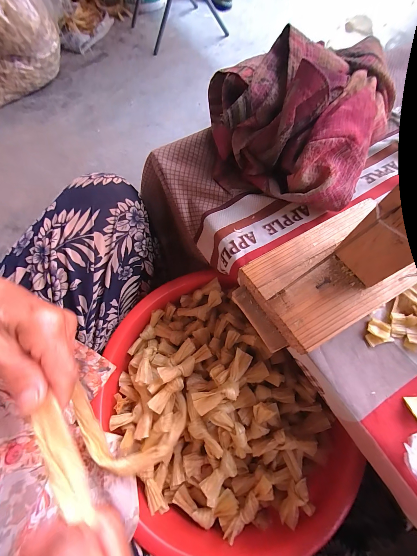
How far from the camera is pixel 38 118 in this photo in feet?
3.187

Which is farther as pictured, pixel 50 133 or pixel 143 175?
pixel 50 133

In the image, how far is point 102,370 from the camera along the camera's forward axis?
297 millimetres

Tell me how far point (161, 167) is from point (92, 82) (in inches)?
44.05

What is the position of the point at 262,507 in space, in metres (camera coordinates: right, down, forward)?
(0.063, 0.267, 0.281)

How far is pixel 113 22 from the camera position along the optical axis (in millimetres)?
1318

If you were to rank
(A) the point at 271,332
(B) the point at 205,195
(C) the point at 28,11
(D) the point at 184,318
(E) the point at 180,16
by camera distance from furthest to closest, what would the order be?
(E) the point at 180,16, (C) the point at 28,11, (D) the point at 184,318, (B) the point at 205,195, (A) the point at 271,332

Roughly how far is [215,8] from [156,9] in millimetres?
309

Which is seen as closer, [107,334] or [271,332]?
[271,332]

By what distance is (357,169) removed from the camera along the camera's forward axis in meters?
0.254

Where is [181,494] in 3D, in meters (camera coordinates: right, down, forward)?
(-0.032, 0.257, 0.287)

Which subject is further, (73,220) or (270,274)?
(73,220)

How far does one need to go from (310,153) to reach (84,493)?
1.022ft

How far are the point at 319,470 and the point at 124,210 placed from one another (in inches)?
15.23

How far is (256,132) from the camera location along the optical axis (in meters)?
0.257

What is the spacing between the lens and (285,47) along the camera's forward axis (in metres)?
0.236

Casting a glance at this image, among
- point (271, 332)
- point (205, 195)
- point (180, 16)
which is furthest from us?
point (180, 16)

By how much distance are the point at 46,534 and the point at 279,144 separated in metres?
0.325

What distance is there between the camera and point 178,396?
0.303 meters

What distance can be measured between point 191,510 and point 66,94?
1.363m

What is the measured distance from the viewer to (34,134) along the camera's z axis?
908mm

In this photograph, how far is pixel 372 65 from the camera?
25.3cm

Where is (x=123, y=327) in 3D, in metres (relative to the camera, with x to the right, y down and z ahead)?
(-0.116, 0.067, 0.329)
